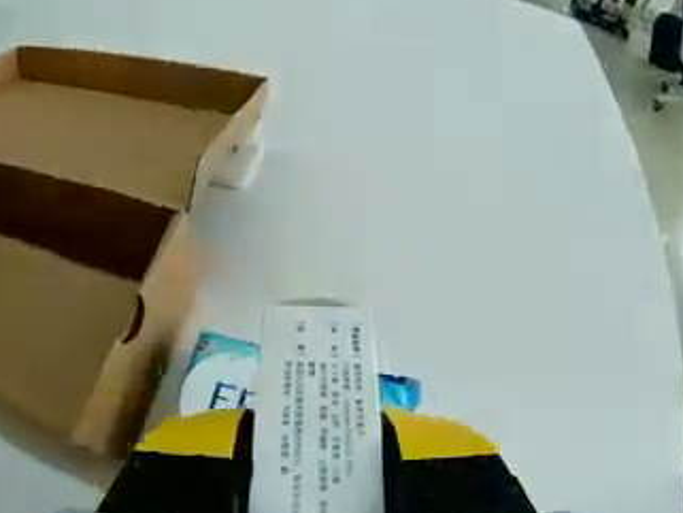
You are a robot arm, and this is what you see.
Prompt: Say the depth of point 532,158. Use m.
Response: about 0.466 meters

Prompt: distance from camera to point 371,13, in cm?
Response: about 60.6 centimeters

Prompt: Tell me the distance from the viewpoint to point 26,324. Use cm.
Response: about 29.1 centimeters

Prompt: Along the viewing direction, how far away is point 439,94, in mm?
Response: about 506 millimeters

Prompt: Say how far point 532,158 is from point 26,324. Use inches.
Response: about 20.6 inches

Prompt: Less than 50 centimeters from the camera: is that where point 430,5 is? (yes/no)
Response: no

